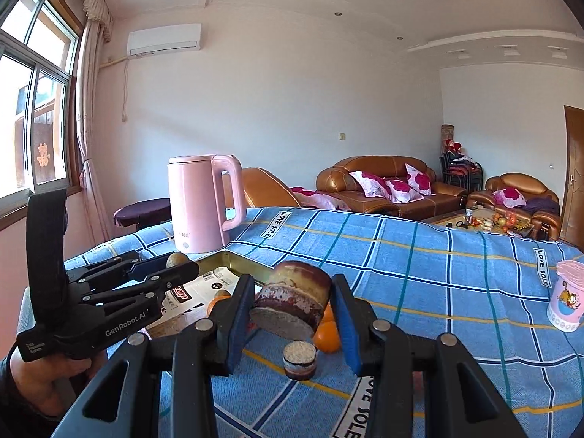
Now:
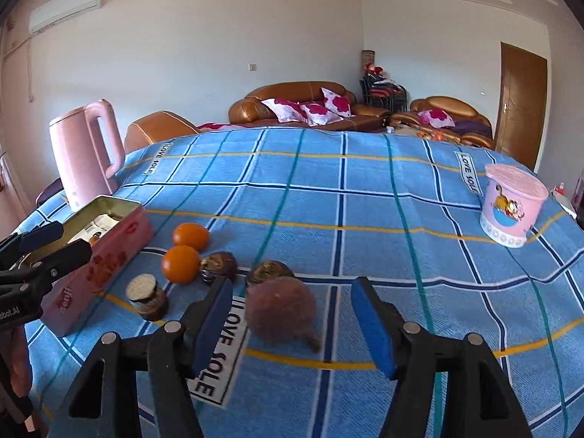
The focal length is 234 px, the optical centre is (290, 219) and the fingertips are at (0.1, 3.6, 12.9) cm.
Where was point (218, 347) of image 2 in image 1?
[363, 404]
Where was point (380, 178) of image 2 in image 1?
[476, 274]
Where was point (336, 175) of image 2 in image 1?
[443, 269]
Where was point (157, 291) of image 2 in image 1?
[315, 357]
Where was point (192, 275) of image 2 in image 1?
[337, 346]
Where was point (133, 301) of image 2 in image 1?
[292, 363]
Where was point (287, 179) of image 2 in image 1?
[405, 269]
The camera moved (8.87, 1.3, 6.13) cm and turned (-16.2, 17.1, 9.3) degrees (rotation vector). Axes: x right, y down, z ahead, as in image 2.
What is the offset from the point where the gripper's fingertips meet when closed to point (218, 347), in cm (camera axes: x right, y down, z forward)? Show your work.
Same point in image 1: (363, 404)
Lens distortion: too large to triangulate
Depth ≈ 15.0 cm
Right of the camera ≈ -5.4 cm
Down from the camera ≈ 9.5 cm
Offset = (right, down, depth) - fingertips = (-5.4, 9.5, 15.0) - (0.1, 3.6, 12.9) = (-5.5, 5.9, 2.1) cm
Would closing now pinch that exact spot? no
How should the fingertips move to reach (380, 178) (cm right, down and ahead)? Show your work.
Same point in image 1: (476, 274)
Lens distortion: too large to triangulate
Depth ≈ 33.2 cm
Right of the camera ≈ 13.6 cm
Down from the camera ≈ -6.2 cm
Offset = (right, down, depth) - fingertips = (13.6, -6.2, 33.2) - (0.1, 3.6, 12.9) = (13.5, -9.8, 20.3) cm
Would closing now pinch that exact spot? no
